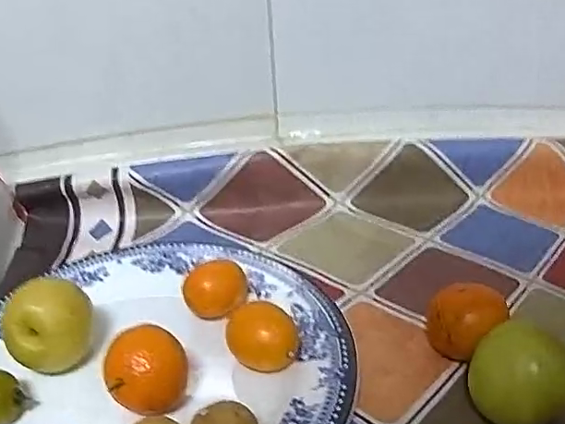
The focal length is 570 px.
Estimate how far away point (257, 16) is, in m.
0.358
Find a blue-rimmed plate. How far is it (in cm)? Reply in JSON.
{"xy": [317, 407], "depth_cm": 24.3}
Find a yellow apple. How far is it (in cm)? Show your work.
Location: (46, 323)
Edges: (47, 276), (47, 374)
Apparent size = 374 - 276 = 98 px
Real size ≈ 4.9 cm
Depth = focal length × real size / apparent size = 570 × 4.9 / 98 = 28.5 cm
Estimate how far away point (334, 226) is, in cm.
38.8
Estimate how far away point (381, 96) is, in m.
0.400
